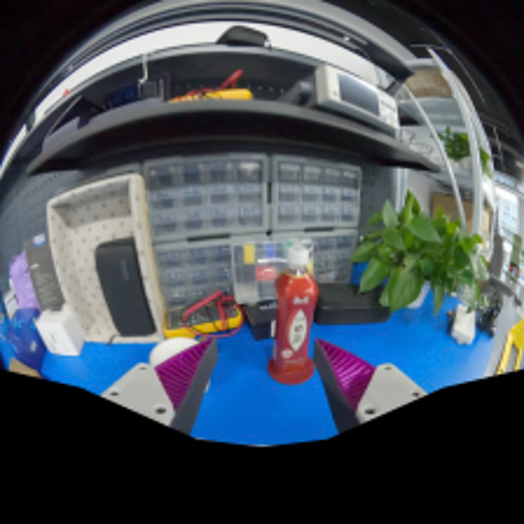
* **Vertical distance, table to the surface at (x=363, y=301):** 2.7 inches
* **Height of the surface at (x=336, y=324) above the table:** 0.0 inches
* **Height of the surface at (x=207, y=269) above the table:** 5.0 inches
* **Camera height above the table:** 12.3 inches
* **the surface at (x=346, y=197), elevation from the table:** 11.6 inches
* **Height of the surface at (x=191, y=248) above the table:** 7.2 inches
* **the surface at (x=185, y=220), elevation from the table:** 9.8 inches
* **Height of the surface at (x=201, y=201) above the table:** 11.3 inches
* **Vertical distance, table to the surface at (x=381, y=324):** 0.0 inches
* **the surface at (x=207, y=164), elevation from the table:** 14.5 inches
